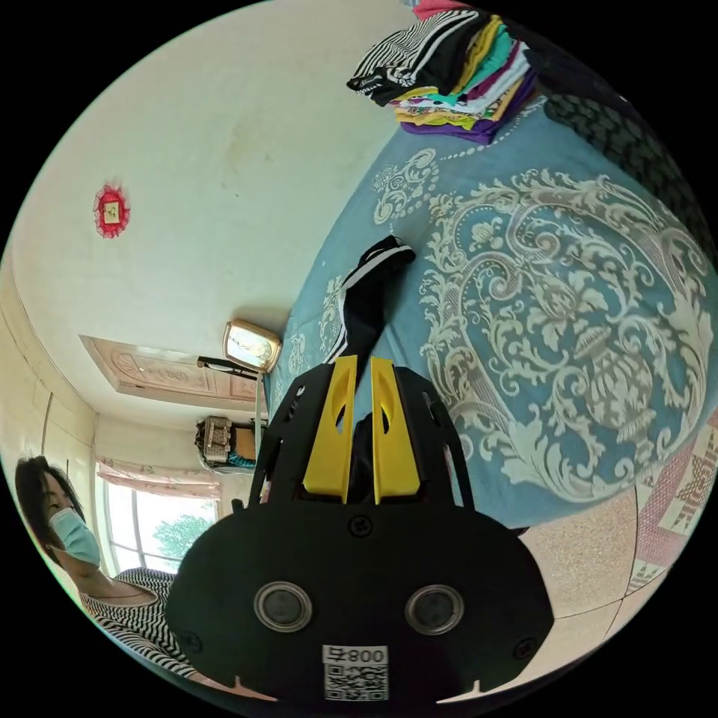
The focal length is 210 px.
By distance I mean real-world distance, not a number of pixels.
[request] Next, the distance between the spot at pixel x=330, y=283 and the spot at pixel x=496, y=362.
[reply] 58.3 centimetres
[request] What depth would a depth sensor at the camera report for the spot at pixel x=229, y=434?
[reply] 209.5 centimetres
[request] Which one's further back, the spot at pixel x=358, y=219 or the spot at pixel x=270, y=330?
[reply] the spot at pixel x=270, y=330
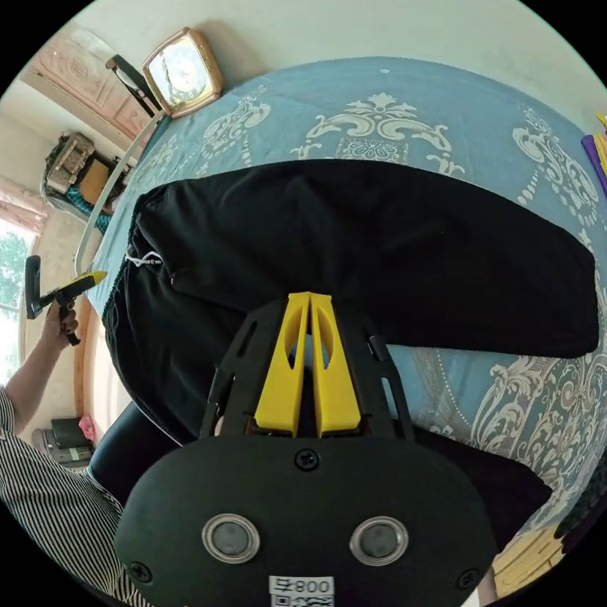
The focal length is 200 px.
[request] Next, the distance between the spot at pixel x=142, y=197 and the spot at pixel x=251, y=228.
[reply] 43.0 centimetres
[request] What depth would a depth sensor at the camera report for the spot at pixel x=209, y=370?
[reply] 24.9 centimetres
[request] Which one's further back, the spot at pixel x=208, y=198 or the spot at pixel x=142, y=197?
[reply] the spot at pixel x=142, y=197
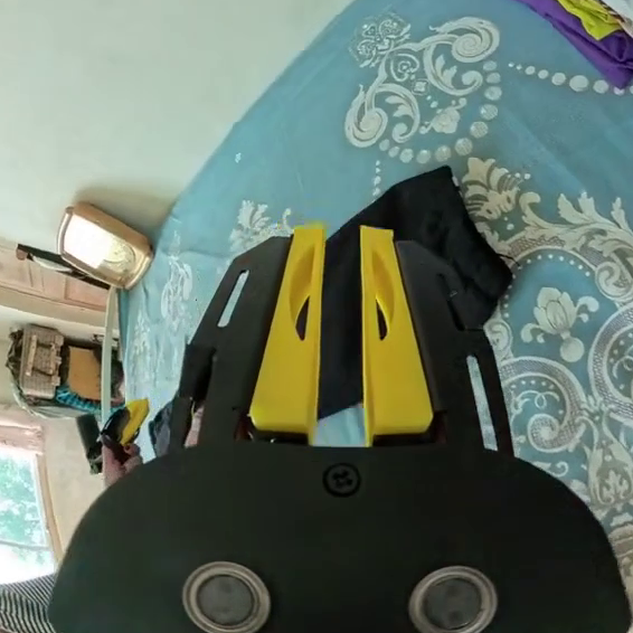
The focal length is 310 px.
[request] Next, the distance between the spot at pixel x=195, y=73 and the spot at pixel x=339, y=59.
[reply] 34.7 centimetres
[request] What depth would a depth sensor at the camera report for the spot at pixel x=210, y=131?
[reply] 67.9 centimetres
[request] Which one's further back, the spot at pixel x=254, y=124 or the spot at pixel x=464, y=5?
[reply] the spot at pixel x=254, y=124
